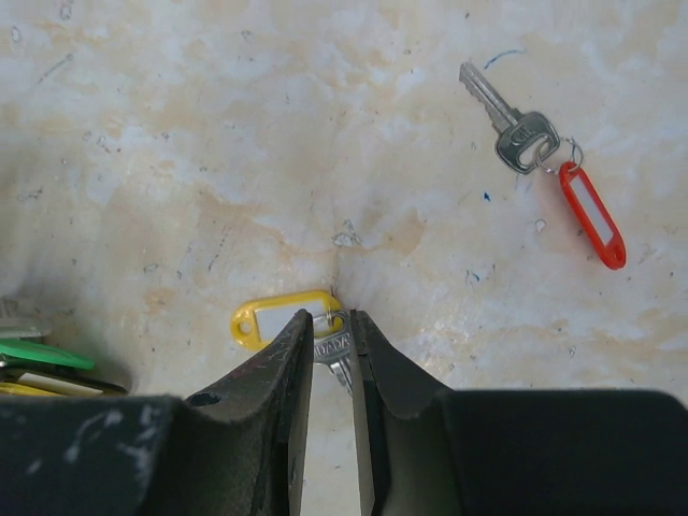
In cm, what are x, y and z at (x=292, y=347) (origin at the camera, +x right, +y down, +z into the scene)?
(-1.3, 2.1, 10.4)

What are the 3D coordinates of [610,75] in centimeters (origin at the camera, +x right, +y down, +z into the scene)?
(11.1, -7.8, 17.4)

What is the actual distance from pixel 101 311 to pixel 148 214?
0.049 meters

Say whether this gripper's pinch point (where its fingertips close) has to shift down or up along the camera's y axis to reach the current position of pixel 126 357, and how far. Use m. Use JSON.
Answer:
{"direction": "down", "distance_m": 0.023}

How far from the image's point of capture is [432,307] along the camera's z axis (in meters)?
0.182

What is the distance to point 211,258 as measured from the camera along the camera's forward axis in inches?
7.23

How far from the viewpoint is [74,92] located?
0.181 meters

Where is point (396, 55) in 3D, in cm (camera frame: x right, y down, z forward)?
(2.2, -8.7, 17.6)

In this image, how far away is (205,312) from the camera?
185 millimetres

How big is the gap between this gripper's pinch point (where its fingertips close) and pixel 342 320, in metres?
0.034

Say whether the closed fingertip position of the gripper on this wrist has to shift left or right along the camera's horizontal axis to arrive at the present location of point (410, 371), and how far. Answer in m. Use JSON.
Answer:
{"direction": "right", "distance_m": 0.018}

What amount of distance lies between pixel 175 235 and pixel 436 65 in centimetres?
13.3

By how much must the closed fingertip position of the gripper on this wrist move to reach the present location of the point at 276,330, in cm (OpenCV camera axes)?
(-2.6, 1.0, 3.5)

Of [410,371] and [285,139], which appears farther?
[285,139]

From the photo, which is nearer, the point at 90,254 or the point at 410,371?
the point at 410,371

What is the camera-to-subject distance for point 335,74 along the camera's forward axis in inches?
6.98

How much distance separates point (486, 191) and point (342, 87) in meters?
0.075

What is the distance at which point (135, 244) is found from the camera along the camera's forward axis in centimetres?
18.4

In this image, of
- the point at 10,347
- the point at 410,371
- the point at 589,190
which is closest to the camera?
the point at 410,371

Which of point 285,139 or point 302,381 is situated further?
point 285,139

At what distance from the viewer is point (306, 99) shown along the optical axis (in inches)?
7.02

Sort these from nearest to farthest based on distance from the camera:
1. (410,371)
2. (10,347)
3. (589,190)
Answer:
(410,371)
(10,347)
(589,190)

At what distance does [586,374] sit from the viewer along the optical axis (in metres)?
0.182

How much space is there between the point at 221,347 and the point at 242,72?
0.391 ft

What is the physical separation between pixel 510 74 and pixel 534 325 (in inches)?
4.21

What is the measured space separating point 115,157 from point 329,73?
0.100 m

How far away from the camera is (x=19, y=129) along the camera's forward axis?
0.598ft
